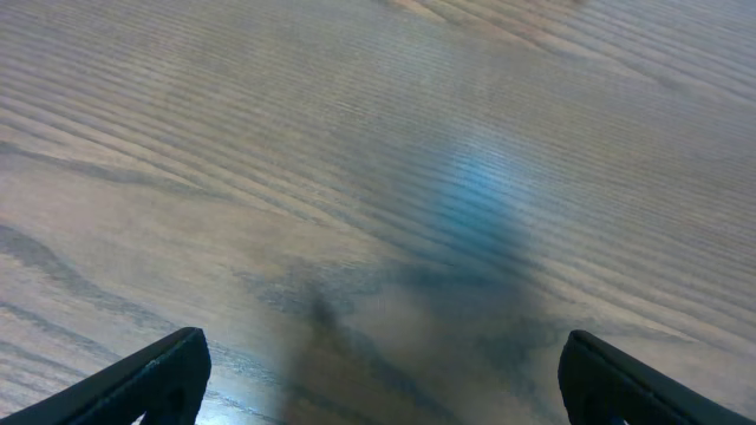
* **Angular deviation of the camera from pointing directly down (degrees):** 25
